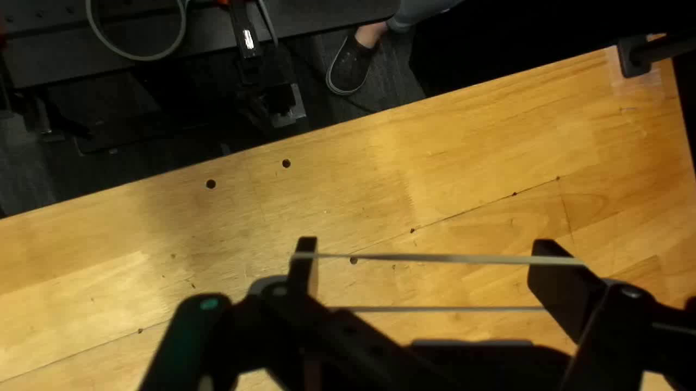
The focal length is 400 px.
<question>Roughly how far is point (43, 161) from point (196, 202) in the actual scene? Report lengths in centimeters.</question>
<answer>~97.1 cm</answer>
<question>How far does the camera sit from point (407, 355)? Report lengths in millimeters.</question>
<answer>~83 mm</answer>
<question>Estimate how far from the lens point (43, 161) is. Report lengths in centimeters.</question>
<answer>~108.7 cm</answer>
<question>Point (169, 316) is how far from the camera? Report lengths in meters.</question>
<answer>~0.398 m</answer>
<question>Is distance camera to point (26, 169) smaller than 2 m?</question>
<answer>yes</answer>
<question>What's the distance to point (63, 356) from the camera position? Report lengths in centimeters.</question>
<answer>~37.8 cm</answer>
